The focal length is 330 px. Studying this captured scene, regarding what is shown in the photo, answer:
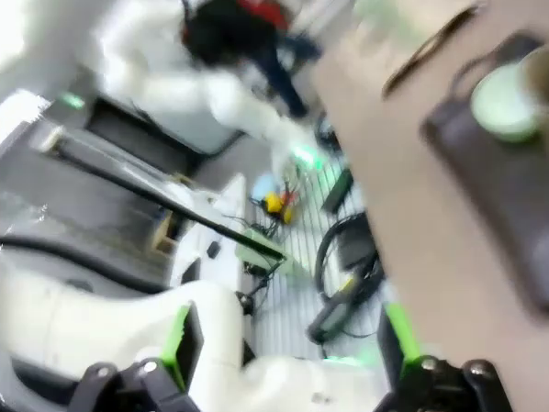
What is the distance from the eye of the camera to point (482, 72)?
47.0 cm

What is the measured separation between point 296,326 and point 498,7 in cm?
88.4

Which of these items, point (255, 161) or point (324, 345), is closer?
point (324, 345)

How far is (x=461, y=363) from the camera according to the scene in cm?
31.6

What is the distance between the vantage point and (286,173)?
3.563 ft

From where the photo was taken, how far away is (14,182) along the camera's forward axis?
2.507 m

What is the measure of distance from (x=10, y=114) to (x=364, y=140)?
3425mm

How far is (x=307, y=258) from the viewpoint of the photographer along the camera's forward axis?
0.903 metres

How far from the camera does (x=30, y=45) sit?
2.205 meters

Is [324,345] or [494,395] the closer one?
[494,395]

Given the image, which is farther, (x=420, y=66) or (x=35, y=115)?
(x=35, y=115)

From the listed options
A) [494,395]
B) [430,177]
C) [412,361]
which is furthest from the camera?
[430,177]

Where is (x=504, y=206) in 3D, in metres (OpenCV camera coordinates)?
(0.296, 0.000, 0.358)

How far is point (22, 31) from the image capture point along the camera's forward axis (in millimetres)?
1988

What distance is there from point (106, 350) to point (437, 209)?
507 mm

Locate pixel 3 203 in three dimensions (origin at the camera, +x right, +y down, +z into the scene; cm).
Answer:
(-251.5, -4.2, 235.7)

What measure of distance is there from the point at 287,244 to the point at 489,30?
0.792 meters

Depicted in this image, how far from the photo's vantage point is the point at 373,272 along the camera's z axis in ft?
2.214

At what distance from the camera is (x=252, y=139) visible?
399.4cm

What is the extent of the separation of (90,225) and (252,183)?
1721mm

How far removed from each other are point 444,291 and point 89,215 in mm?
3367

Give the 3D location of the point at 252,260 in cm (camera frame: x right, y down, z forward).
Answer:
(-6.1, 14.7, 89.4)

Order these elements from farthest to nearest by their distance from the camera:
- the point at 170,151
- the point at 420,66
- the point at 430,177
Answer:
1. the point at 170,151
2. the point at 420,66
3. the point at 430,177
